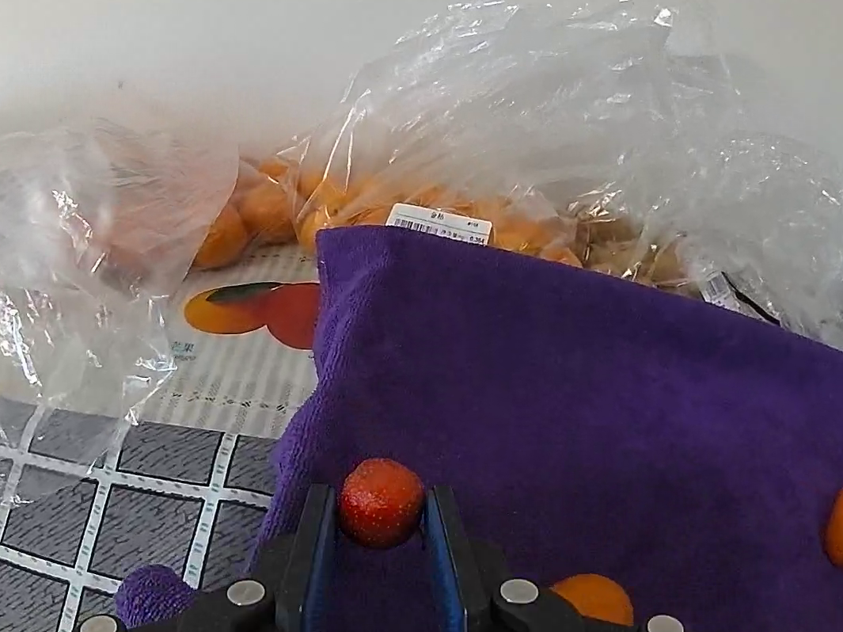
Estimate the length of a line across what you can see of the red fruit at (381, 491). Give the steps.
Real span ≈ 2.2 cm
Edges: (373, 547), (387, 459)
Apparent span = √((387 − 373)² + (547 − 459)²) = 89 px
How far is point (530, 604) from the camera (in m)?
0.07
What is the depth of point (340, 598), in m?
0.12
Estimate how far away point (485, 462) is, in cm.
17.5
